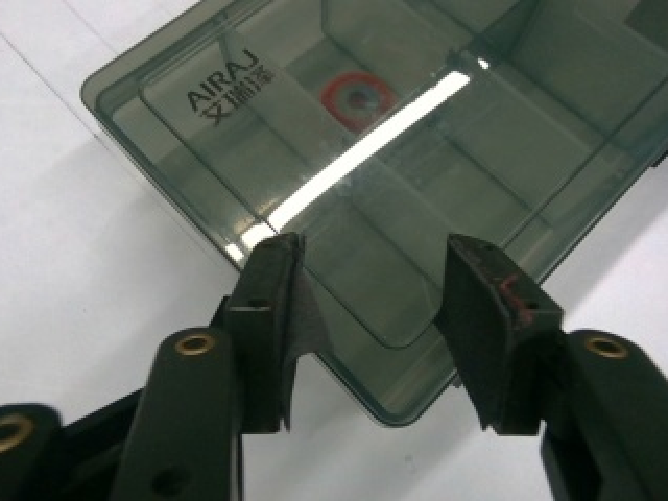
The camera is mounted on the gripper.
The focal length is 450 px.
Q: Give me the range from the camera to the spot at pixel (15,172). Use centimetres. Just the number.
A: 18.1
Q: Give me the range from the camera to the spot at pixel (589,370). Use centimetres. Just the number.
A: 6.5
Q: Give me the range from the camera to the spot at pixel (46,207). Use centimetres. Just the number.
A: 17.7
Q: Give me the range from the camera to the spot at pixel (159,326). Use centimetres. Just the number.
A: 16.5
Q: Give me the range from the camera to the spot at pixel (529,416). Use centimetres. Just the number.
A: 8.0
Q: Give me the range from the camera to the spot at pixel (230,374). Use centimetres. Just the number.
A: 6.4
